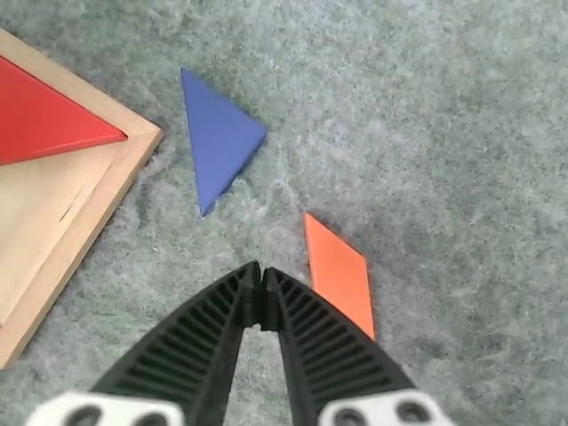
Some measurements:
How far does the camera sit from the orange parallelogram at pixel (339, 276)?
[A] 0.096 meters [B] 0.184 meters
B
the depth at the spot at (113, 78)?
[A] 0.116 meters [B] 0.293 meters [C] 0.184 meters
C
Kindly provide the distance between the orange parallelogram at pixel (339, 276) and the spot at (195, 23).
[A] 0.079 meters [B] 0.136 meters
B
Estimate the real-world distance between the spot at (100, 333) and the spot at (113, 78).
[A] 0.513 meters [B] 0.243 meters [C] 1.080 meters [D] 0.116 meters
D
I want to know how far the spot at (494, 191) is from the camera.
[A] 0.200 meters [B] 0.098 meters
A
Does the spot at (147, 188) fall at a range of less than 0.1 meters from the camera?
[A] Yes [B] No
B
